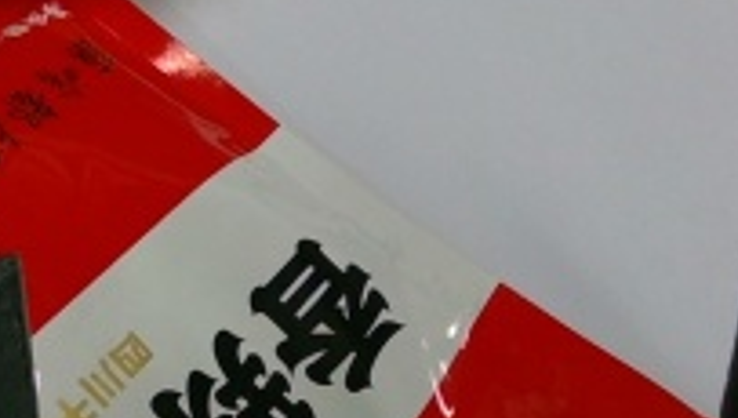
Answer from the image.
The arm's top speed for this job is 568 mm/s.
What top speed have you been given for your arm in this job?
My arm's top speed for this job is 568 mm/s.

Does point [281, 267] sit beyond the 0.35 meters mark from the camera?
Nope

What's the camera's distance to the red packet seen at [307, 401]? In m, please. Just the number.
0.136

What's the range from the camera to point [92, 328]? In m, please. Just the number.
0.122

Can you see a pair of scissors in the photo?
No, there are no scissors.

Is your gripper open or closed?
It looks open.

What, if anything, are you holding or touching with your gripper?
I can't tell for sure whether my gripper is touching anything, because only dark bits show at the photo's edges.

